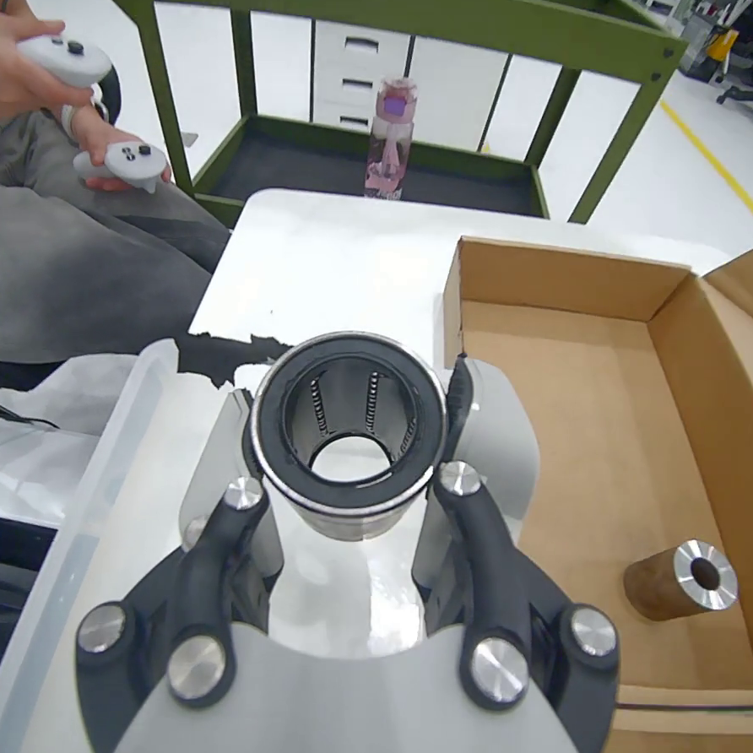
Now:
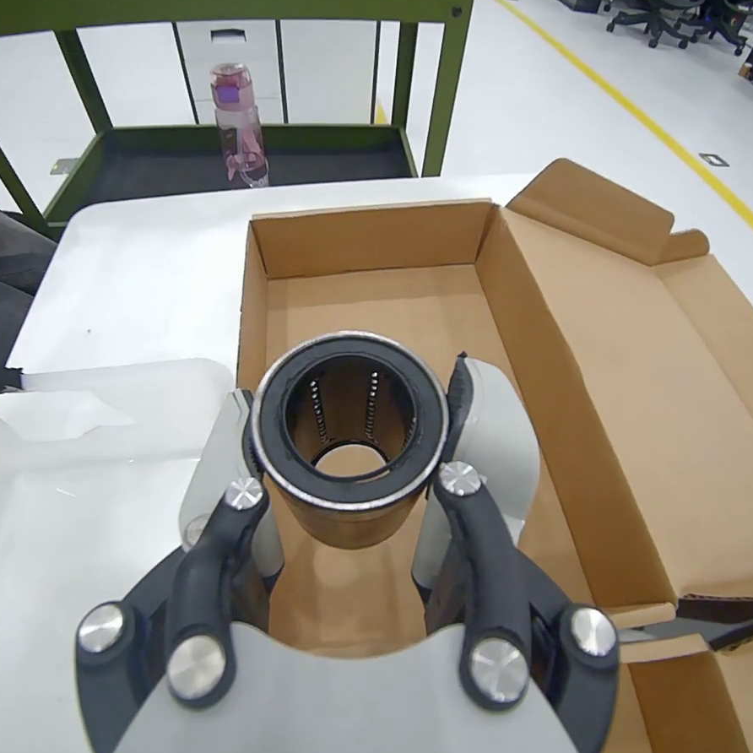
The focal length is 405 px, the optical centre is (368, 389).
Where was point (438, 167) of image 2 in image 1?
[587, 215]
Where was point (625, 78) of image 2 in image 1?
[730, 153]
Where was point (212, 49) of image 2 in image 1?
[344, 54]
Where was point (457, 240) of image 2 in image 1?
[642, 298]
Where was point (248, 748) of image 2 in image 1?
on the gripper
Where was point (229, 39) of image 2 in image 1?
[362, 47]
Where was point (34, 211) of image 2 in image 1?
[187, 180]
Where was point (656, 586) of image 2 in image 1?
out of view
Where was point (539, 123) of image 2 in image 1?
[640, 181]
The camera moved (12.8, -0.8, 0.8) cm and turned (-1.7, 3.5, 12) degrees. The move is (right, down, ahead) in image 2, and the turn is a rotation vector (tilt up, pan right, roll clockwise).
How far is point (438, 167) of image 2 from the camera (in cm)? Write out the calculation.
In image 1: (587, 215)
Lens distortion: too large to triangulate
Depth by eye: about 59.9 cm
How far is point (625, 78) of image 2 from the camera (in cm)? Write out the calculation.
In image 1: (730, 153)
Lens distortion: too large to triangulate
Depth by eye: about 227.5 cm
